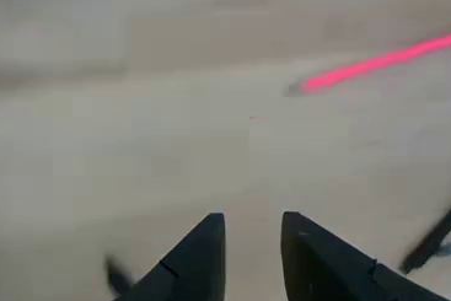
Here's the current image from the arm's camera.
- what correction lines the end effector up with the crayon seen at x=395, y=57? horizontal and vertical
(Unit: centimeters)
= right by 13.4, then up by 2.8
- If the end effector travels 50 cm straight along where it's pointed, does it stop short of the crayon seen at x=395, y=57?
= Nope.
